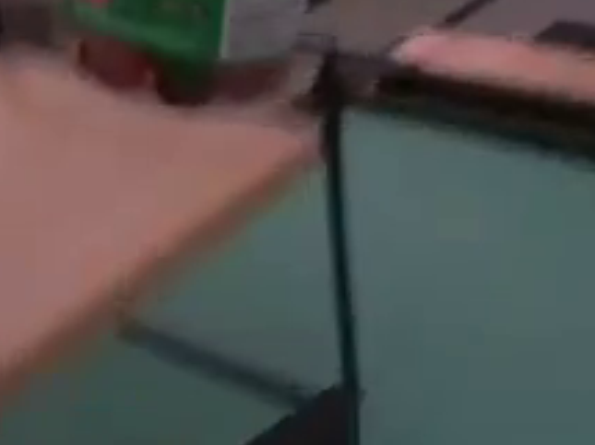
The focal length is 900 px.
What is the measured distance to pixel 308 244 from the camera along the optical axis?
0.574 metres

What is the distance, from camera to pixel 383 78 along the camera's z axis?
2.454 feet

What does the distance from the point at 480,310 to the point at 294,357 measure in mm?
107

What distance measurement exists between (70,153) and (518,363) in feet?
0.782

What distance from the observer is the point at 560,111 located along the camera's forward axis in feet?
2.242

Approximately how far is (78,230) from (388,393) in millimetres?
184

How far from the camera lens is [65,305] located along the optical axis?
30.3cm

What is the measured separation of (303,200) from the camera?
622mm

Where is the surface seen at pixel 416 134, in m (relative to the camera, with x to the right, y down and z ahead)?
(0.092, -0.067, 0.685)

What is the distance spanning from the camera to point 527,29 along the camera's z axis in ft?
9.991

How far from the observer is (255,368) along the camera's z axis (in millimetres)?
482

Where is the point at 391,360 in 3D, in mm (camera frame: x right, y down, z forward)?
(51, 73, 470)

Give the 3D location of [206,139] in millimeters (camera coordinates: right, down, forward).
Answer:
(-37, -35, 392)

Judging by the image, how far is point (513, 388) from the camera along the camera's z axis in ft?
1.440

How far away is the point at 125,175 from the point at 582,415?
9.32 inches

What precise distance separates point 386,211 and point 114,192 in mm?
265

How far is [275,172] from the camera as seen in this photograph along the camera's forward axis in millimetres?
362
